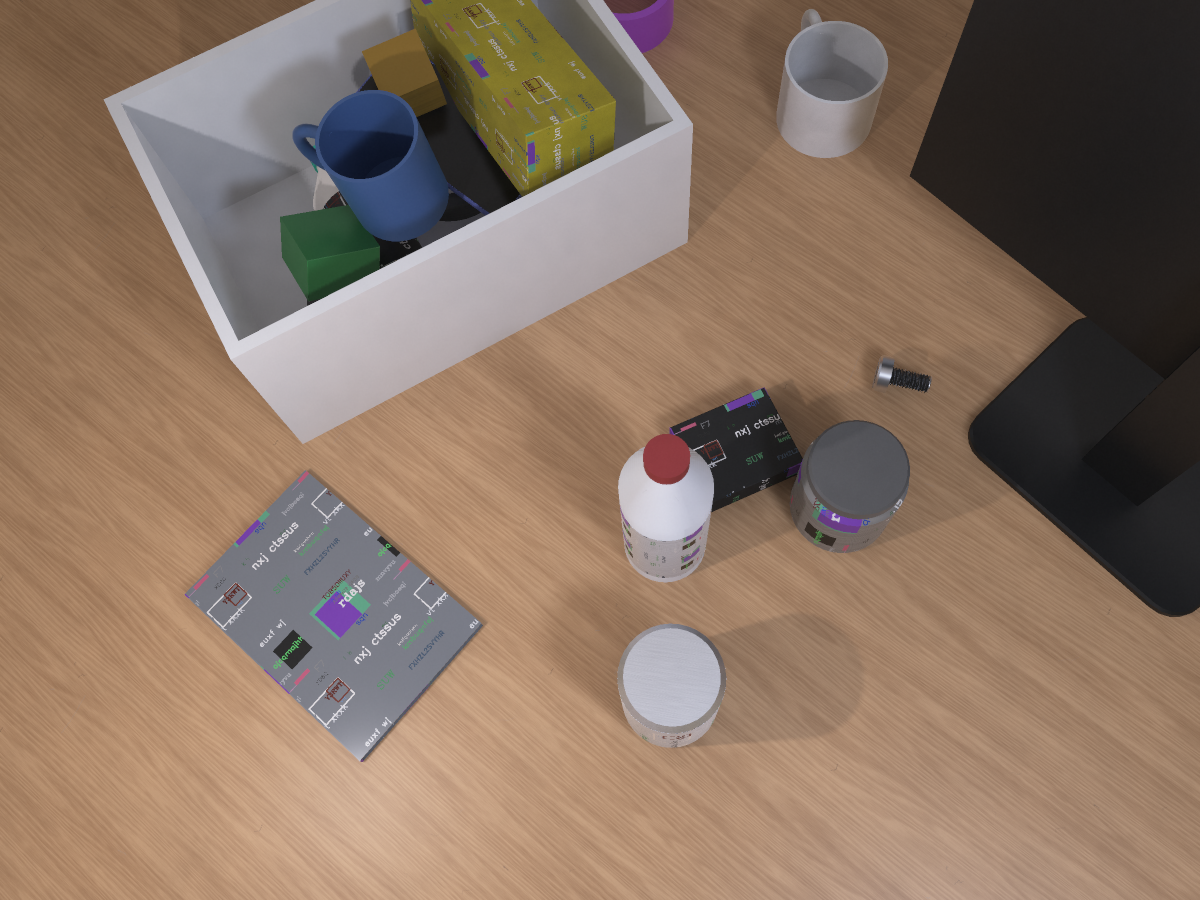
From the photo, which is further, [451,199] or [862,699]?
[451,199]

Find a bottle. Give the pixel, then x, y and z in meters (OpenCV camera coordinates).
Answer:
(665, 508), at (0.043, 0.039, 0.735)

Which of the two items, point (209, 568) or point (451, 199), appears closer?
point (209, 568)

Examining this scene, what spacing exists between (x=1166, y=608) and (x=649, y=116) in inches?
21.76

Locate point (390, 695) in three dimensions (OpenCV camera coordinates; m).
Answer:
(-0.162, 0.189, 0.856)

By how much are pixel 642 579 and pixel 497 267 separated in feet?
0.891

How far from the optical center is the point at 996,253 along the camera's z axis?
972mm

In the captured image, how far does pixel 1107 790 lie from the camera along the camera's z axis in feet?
2.675

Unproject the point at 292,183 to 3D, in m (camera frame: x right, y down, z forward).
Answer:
(-0.286, -0.248, 1.031)

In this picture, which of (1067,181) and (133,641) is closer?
(1067,181)

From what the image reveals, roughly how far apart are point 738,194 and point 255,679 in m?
0.588

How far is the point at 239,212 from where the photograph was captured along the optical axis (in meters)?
1.022

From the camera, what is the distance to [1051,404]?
91.1 cm

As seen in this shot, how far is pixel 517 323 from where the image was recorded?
0.957 meters

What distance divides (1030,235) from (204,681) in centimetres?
71.0

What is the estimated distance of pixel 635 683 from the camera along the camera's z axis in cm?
75.0

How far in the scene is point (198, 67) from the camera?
0.875 meters

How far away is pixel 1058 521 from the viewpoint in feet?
2.879
